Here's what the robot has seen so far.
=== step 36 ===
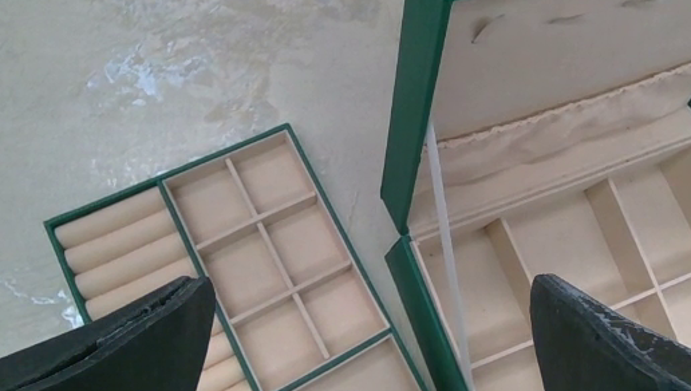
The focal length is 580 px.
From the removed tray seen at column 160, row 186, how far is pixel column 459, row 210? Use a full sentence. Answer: As the crow flies, the removed tray seen at column 160, row 186 to pixel column 459, row 210 is 18.1cm.
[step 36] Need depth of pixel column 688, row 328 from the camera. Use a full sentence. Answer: Along the camera's viewing axis, pixel column 688, row 328 is 37.9cm out.
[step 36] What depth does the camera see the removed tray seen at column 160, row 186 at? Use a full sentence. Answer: From where the picture was taken, the removed tray seen at column 160, row 186 is about 35.9cm away.
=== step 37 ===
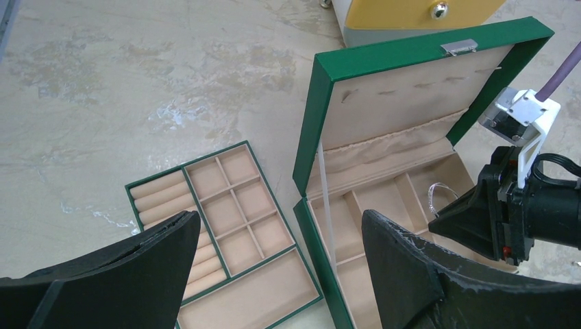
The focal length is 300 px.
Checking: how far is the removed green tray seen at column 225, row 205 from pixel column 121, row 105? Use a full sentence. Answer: A string stretched from the removed green tray seen at column 225, row 205 to pixel column 121, row 105 would measure 19.6cm.
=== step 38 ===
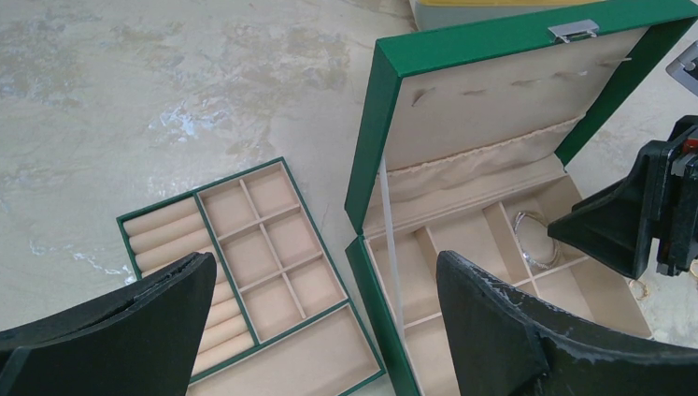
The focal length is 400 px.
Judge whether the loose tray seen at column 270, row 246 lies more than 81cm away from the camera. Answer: no
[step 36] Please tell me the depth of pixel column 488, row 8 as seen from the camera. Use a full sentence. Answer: Measured from the camera, pixel column 488, row 8 is 22.0cm away.
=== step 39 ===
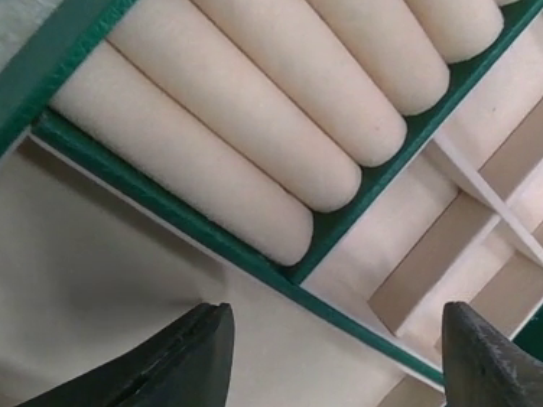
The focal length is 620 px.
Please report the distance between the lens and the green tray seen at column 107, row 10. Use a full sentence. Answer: The green tray seen at column 107, row 10 is at a depth of 10.4cm.
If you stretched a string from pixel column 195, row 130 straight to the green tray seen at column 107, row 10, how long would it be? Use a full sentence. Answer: The distance separating pixel column 195, row 130 and the green tray seen at column 107, row 10 is roughly 2.7cm.
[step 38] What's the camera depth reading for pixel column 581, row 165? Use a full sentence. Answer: The camera sees pixel column 581, row 165 at a depth of 47.9cm.
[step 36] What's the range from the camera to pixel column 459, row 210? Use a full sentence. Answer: The photo places pixel column 459, row 210 at a depth of 33.0cm.
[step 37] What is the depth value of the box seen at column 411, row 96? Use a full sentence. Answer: Judging by eye, the box seen at column 411, row 96 is 28.5cm from the camera.
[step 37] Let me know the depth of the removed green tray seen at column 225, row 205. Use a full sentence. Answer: The depth of the removed green tray seen at column 225, row 205 is 37.1cm.
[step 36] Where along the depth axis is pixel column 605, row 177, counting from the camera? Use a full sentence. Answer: The distance from the camera to pixel column 605, row 177 is 37.1cm.
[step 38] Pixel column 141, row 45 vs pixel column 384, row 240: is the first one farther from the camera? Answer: yes
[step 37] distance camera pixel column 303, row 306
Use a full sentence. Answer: Looking through the camera, pixel column 303, row 306 is about 34.0cm away.
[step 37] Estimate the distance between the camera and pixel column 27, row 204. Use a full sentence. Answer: Seen from the camera, pixel column 27, row 204 lies at a depth of 33.1cm.
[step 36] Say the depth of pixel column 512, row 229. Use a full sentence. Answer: Measured from the camera, pixel column 512, row 229 is 38.7cm away.
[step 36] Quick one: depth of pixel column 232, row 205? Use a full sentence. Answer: The camera sees pixel column 232, row 205 at a depth of 38.0cm.
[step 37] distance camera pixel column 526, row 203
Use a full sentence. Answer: Looking through the camera, pixel column 526, row 203 is about 24.7cm away.
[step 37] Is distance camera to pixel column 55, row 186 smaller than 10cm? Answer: no
